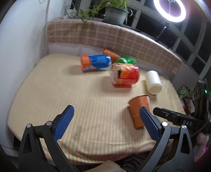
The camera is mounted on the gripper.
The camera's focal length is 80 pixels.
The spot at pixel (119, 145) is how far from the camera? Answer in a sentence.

The depth of the spot at pixel (119, 145) is 15.8 cm.

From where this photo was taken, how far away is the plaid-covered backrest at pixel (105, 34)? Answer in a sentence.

Relative to the camera, the plaid-covered backrest at pixel (105, 34) sits at a depth of 34.3 cm.

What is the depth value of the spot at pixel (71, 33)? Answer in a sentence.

Looking through the camera, the spot at pixel (71, 33) is about 33.1 cm away.

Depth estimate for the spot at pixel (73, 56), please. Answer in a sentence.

The camera is separated from the spot at pixel (73, 56) by 39.4 cm.

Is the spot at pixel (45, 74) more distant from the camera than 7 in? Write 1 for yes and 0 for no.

1

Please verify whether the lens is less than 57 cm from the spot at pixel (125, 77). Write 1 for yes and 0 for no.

1

